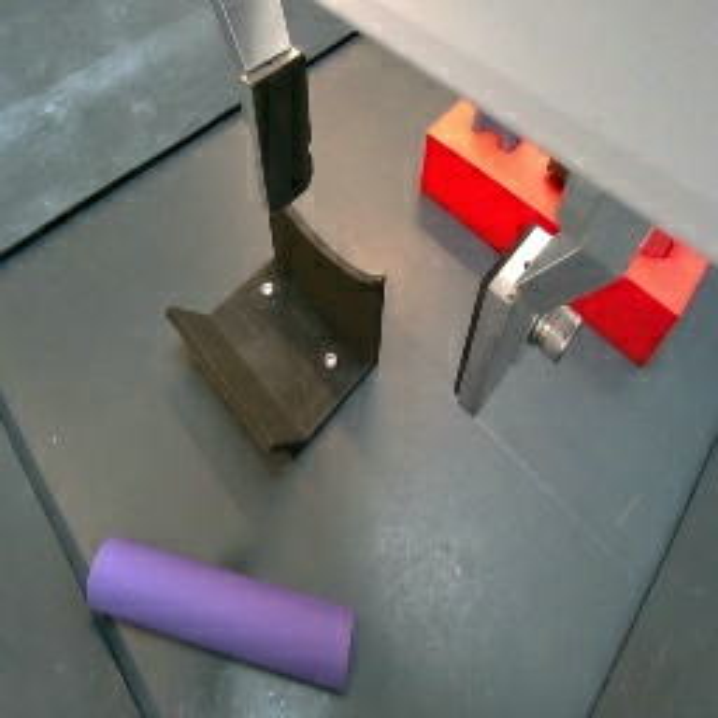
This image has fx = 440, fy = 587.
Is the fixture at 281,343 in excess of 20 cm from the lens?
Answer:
yes
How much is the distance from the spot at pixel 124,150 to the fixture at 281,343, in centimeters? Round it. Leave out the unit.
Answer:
24
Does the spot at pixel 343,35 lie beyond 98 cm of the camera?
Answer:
no
